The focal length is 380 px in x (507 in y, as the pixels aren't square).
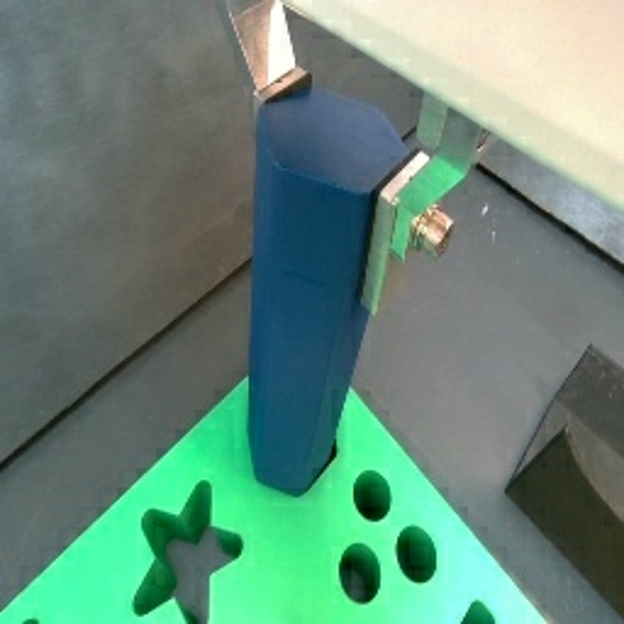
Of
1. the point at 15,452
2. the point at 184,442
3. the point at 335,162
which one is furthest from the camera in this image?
the point at 15,452

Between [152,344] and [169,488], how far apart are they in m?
0.125

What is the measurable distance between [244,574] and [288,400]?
8.0cm

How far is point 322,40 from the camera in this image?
1.281 ft

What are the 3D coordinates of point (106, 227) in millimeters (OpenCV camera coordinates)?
(-148, -49, 284)

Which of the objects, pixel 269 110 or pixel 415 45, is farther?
pixel 269 110

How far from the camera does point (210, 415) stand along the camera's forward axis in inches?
9.11

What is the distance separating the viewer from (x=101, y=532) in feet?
0.653

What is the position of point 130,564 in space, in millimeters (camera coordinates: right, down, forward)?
(-89, 95, 192)

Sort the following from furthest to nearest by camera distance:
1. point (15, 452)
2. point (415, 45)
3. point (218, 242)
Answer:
point (218, 242)
point (15, 452)
point (415, 45)

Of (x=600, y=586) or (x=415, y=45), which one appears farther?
(x=600, y=586)

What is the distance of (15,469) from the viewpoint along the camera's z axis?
26.2 centimetres

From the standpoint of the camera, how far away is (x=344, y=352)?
0.486 ft

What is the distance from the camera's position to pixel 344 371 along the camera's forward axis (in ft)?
0.522

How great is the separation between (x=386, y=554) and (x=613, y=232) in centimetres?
34.4

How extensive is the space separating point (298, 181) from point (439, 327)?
0.252m

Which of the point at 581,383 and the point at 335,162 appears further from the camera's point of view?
the point at 581,383

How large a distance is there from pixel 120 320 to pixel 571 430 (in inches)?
13.52

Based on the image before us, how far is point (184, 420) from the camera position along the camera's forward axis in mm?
282

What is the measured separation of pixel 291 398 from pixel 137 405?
0.575ft

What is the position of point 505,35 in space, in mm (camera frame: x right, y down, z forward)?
(35, -37, 66)

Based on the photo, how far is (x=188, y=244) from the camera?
31.8cm

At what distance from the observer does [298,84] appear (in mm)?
136
